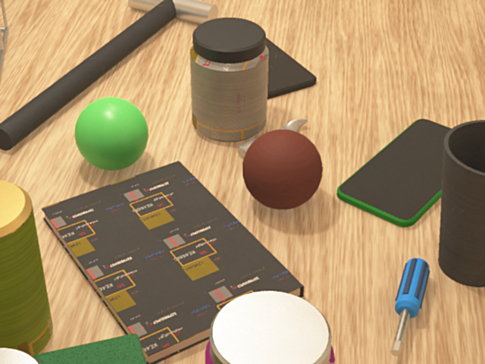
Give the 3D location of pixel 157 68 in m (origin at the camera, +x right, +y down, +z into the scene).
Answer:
(-0.094, -0.124, 0.962)

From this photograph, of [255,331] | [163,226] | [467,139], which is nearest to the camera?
[255,331]

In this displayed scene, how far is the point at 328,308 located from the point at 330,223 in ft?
0.337

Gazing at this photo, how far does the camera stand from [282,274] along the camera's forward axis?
0.679 m

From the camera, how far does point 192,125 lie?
87.0cm

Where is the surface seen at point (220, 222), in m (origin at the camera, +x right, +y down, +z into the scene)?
(-0.019, 0.034, 0.729)

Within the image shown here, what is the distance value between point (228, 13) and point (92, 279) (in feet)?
1.627

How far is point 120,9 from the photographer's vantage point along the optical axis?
1.081 metres

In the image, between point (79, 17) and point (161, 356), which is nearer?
point (161, 356)

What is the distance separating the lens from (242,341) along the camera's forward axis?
19.20 inches

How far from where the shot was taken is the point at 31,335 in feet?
1.988

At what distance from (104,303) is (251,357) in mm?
218

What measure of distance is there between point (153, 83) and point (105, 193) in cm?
21.1

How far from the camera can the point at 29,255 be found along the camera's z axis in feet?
1.884

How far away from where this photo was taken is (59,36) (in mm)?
1021

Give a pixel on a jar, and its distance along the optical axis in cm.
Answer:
(229, 79), 79.8 cm

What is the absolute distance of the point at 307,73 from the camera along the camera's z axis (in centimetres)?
94.0

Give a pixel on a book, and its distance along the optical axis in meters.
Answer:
(164, 256), 0.694 meters

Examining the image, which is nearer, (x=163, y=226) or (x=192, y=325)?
(x=192, y=325)
